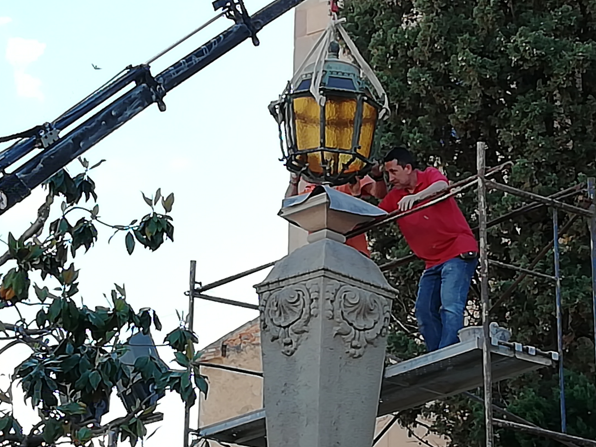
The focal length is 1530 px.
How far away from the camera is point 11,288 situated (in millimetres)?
8699

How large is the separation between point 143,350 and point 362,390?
115 inches

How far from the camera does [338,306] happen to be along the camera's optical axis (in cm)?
603

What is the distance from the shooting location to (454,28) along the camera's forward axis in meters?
10.5

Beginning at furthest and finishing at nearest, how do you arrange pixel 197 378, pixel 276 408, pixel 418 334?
pixel 418 334, pixel 197 378, pixel 276 408

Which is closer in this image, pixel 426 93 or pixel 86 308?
pixel 86 308

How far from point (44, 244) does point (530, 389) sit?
3.11 m

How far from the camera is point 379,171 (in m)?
8.26

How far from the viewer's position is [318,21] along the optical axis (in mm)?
13396

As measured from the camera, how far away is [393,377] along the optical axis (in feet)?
25.3

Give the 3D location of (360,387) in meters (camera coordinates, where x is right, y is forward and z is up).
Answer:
(0.25, 6.00, -0.64)

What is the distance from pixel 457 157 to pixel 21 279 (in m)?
3.45

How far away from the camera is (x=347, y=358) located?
6004mm

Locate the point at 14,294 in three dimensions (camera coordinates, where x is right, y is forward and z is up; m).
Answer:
(-1.61, 8.71, -0.40)

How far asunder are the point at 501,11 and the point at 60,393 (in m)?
4.27

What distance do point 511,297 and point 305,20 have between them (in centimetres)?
436

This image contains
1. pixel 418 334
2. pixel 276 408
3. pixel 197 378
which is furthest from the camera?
pixel 418 334

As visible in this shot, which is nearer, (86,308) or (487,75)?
(86,308)

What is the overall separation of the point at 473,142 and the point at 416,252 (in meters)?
2.51

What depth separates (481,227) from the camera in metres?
8.21

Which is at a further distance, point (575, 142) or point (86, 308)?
point (575, 142)

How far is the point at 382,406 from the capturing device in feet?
27.4

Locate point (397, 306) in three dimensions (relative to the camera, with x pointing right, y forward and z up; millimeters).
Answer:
(691, 10607, -578)
